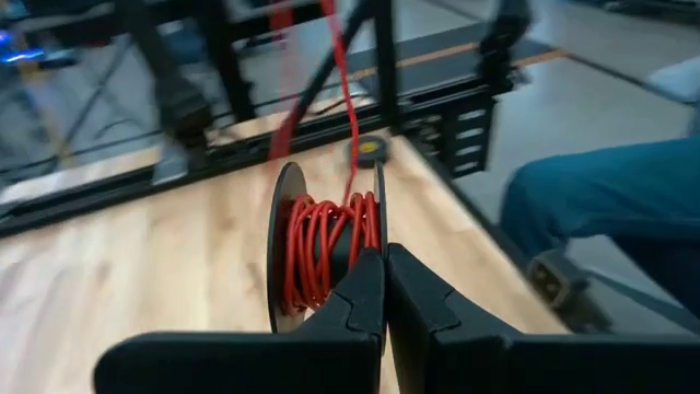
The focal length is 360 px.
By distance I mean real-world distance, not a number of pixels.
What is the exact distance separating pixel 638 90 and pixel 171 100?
246.3 cm

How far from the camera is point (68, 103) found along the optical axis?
9.497ft

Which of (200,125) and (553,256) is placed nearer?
(553,256)

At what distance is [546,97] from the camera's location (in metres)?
2.097

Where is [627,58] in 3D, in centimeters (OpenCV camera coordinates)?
(178.3, -92.1, 227.8)

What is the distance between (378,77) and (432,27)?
9.887 feet

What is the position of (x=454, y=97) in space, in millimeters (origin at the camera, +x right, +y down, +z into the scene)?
(205, -206, 713)

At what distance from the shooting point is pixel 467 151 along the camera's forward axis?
78.9cm

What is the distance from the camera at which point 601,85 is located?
6.890 ft

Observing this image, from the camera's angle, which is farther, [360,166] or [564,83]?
[564,83]

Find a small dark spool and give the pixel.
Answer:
(287, 246)

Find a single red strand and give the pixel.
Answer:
(341, 77)

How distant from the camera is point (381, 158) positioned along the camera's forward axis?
0.607 m

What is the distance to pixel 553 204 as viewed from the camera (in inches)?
25.32

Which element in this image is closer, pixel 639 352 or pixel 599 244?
pixel 639 352

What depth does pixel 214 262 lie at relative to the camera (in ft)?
1.645

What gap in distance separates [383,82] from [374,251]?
1.950 ft

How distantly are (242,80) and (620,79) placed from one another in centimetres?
228.3

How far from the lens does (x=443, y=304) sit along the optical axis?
67mm
